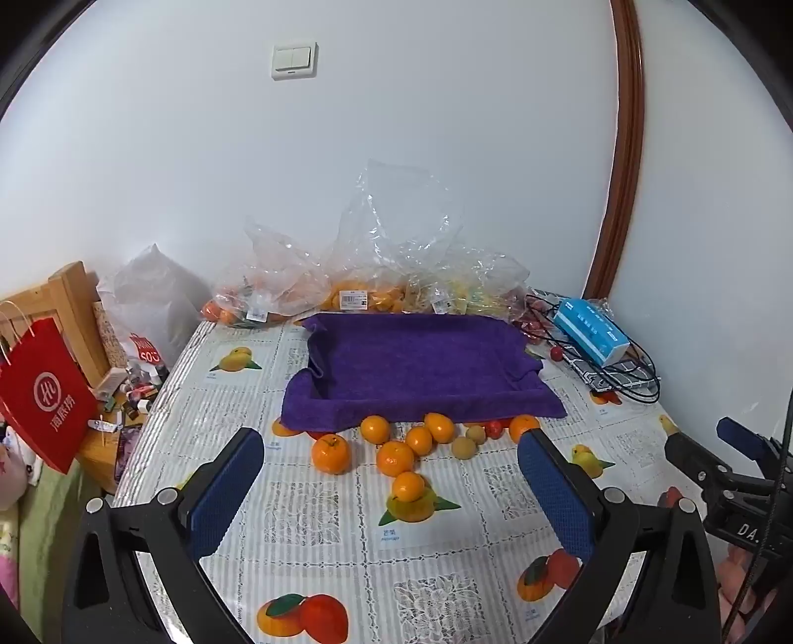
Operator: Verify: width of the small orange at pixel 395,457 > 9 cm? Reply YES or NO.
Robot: NO
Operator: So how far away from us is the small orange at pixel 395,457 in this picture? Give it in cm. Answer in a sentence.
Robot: The z-distance from the camera to the small orange at pixel 395,457 is 30.5 cm.
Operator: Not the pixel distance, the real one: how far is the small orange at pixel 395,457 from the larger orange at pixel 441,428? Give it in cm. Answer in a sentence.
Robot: The small orange at pixel 395,457 and the larger orange at pixel 441,428 are 7.3 cm apart.
